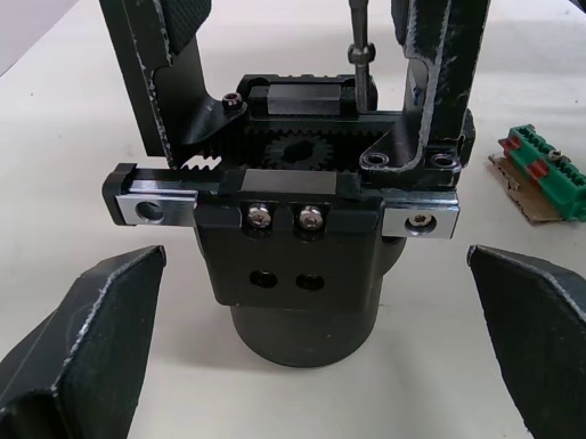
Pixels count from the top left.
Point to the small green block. <552, 171>
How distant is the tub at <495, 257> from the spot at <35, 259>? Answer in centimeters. I don't see the tub anywhere in the frame.
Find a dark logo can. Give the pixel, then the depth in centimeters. I don't see any dark logo can in this image.
